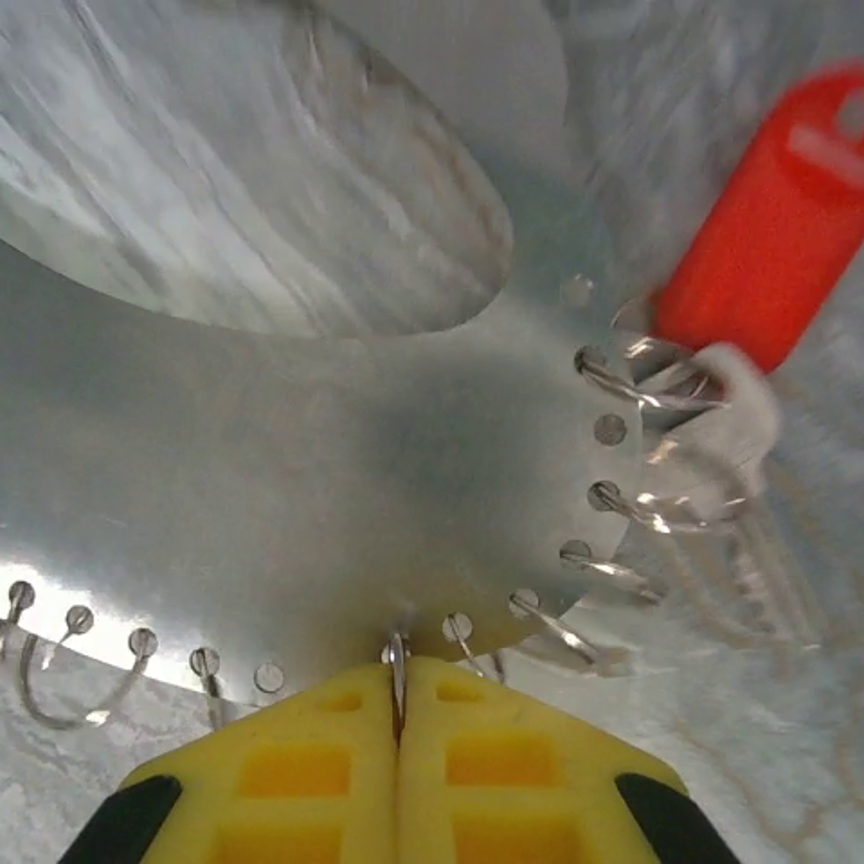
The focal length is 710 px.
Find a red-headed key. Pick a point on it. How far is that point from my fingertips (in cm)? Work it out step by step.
Where the fingertips would meet: at (397, 698), depth ≈ 9.3 cm
Red-headed key: at (816, 179), depth ≈ 10.1 cm
Forward = object depth - fingertip depth = 10.1 - 9.3 = 0.8 cm
Right of the fingertips ≈ 6.1 cm
Down from the fingertips ≈ -7.2 cm
Distance = √(forward² + right² + down²) = √(0.8² + 6.1² + (-7.2)²) = 9.5 cm
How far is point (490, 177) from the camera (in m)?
0.110
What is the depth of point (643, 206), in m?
0.109
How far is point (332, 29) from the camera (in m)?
0.108
